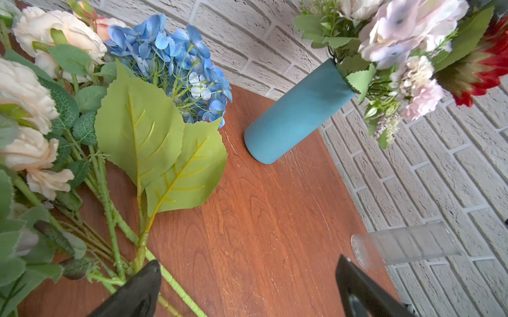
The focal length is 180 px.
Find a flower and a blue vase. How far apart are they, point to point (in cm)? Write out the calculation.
Flower: pixel (427, 94), depth ≈ 19.0 cm
Blue vase: pixel (321, 94), depth ≈ 28.7 cm
Offset in the image plane ≈ 8.2 cm
Depth offset = 28.7 − 19.0 = 9.7 cm
Straight-line distance = √(offset in the image plane² + depth offset²) = √(8.2² + 9.7²) = 12.7 cm
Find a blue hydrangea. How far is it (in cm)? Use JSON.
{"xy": [168, 58], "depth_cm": 24.5}
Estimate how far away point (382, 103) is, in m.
0.212
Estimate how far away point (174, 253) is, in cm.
22.6
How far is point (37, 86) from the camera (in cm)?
13.7
